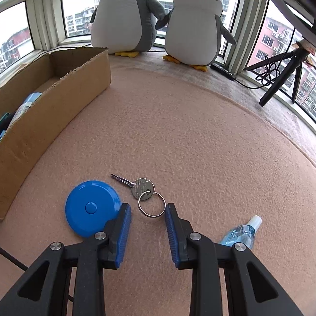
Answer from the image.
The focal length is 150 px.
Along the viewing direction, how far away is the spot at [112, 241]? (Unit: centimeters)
6.7
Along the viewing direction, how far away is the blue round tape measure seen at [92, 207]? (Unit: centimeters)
10.1
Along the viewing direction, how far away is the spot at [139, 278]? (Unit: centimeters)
9.2
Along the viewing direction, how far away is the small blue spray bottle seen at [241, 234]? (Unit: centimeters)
10.5
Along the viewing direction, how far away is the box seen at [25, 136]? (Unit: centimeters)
10.1
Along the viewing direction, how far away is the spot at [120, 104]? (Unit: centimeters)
19.3
